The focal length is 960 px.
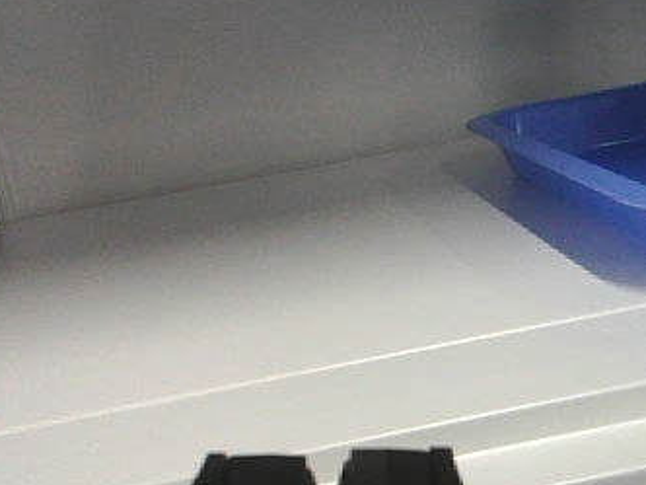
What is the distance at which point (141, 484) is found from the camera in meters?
0.249

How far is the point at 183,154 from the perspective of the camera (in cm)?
63.9

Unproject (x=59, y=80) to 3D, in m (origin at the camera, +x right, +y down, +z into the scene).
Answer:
(-0.168, -0.103, 0.617)

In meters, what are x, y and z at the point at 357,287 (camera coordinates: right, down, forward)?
(0.014, 0.018, 0.383)

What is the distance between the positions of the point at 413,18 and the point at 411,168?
11.6 centimetres

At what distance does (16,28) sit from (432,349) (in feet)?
1.343

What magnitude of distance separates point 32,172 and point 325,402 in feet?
1.323

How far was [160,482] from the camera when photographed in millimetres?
249

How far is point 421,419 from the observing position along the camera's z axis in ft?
0.856

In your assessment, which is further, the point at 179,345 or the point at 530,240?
the point at 530,240

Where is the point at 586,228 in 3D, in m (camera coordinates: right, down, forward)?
(0.111, -0.006, 0.404)

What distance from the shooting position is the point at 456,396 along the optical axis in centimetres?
27.1

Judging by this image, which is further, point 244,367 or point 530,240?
point 530,240

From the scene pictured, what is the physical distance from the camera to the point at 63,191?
2.077 ft

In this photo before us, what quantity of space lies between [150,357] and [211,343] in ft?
0.073

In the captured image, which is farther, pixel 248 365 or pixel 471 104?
pixel 471 104

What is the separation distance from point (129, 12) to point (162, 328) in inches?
11.96

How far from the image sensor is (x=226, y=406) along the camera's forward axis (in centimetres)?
29.2

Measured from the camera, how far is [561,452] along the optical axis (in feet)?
0.812

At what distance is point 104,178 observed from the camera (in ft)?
2.083

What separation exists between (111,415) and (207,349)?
54mm

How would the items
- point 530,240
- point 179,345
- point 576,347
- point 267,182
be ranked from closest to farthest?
point 576,347 → point 179,345 → point 530,240 → point 267,182

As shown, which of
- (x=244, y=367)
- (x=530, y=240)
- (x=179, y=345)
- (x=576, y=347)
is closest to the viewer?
(x=576, y=347)
